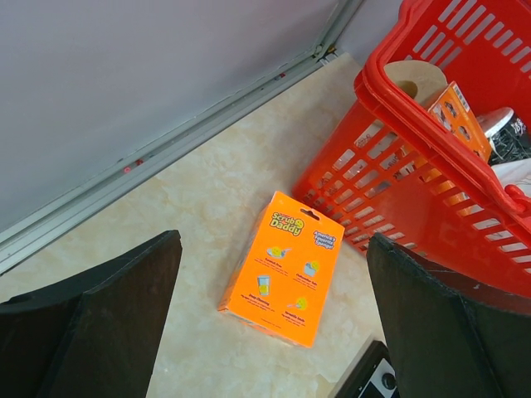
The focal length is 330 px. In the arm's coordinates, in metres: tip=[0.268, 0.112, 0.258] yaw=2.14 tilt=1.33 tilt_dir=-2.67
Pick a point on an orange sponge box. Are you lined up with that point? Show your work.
Orange sponge box: at (279, 283)
Where the gripper would land if lowered vertically: (189, 304)
Offset right in the image ≈ 0.087 m
Offset up in the image ≈ 0.021 m
Image right, in the arm's axes = (cos(yaw), sin(yaw)) = (cos(2.14), sin(2.14)) = (-0.539, 0.842)
Image up, in the arm's axes = (-sin(yaw), cos(yaw)) = (-0.842, -0.539)
Move = offset right · image right + offset up · image up = 0.087 · (-0.539, 0.842) + 0.021 · (-0.842, -0.539) = (-0.065, 0.062) m
Target = tip + move = (0.268, 0.112) + (-0.065, 0.062) = (0.203, 0.174) m
Length of the move = √((-0.065)² + 0.062²) = 0.090 m
Lined up (within 0.02 m)? 0.090 ≥ 0.02, so no
